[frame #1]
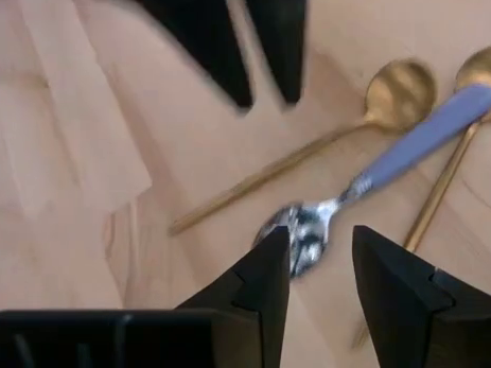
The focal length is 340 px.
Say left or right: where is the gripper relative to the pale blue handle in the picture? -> left
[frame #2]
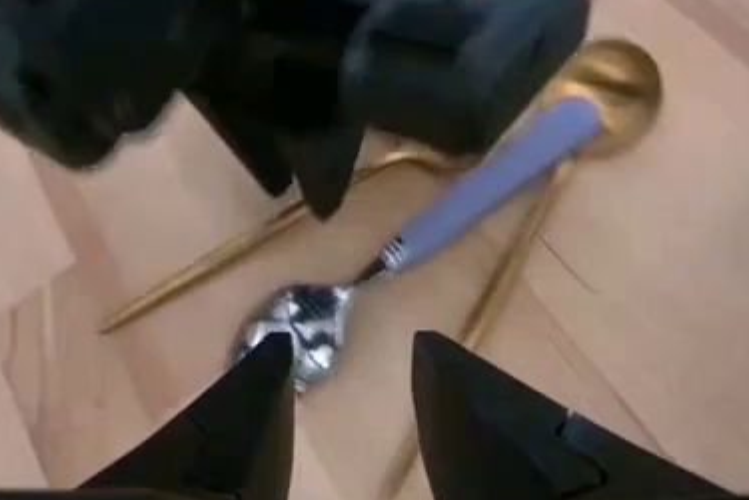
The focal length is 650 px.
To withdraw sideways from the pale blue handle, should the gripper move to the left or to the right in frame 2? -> left
